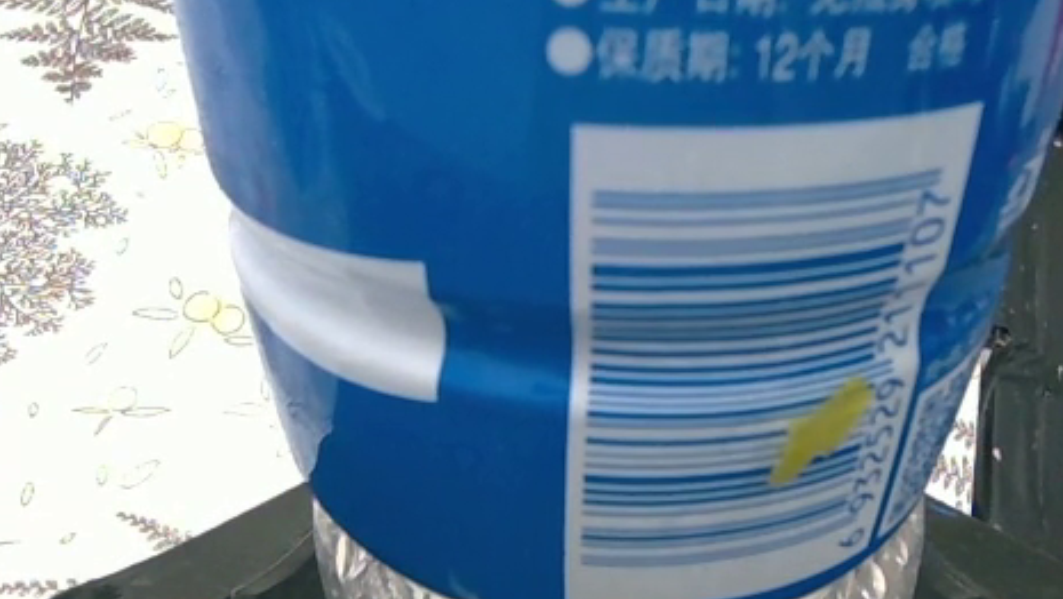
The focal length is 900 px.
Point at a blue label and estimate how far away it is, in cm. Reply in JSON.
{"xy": [629, 94], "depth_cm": 4.1}
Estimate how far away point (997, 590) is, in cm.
7.9
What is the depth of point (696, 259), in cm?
4.5
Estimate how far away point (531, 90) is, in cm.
4.1
